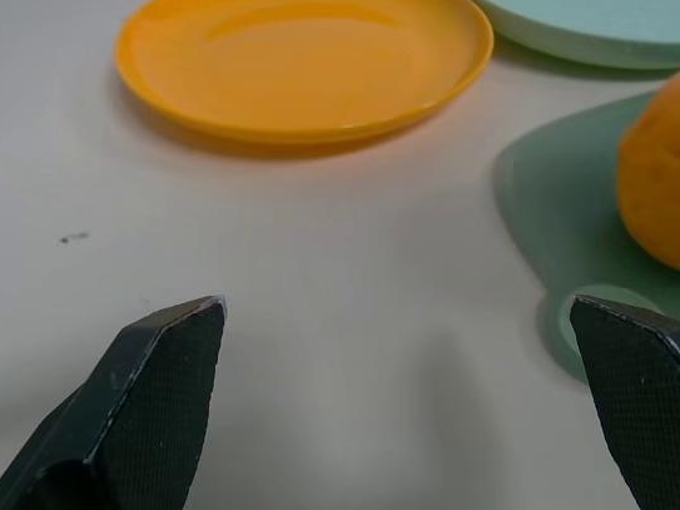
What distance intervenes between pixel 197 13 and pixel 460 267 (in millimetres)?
239

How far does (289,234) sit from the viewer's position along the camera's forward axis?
0.185m

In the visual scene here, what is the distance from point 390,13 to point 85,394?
0.994ft

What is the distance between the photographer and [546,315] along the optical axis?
0.500 ft

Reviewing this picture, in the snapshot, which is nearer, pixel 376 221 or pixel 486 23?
pixel 376 221

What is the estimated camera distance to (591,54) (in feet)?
0.843

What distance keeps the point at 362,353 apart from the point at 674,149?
0.110 metres

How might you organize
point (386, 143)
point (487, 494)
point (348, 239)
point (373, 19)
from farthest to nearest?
point (373, 19)
point (386, 143)
point (348, 239)
point (487, 494)

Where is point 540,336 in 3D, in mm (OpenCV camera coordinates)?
(61, 25, 148)

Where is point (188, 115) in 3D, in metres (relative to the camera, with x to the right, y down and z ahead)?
(-0.067, -0.061, 0.221)

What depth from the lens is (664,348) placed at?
70 mm

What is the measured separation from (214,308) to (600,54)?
253mm

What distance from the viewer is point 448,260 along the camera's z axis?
0.567 ft

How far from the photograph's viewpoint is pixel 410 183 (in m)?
0.204

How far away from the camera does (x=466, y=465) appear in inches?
4.75

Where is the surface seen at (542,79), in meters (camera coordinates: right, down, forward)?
(0.107, -0.093, 0.259)

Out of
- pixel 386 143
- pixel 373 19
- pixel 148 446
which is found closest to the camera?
pixel 148 446

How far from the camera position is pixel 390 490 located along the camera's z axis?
0.117m

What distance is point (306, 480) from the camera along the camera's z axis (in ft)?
0.385

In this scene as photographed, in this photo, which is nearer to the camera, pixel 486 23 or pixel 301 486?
pixel 301 486

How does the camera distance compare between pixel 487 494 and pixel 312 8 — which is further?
pixel 312 8

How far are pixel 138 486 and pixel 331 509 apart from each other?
0.203 ft
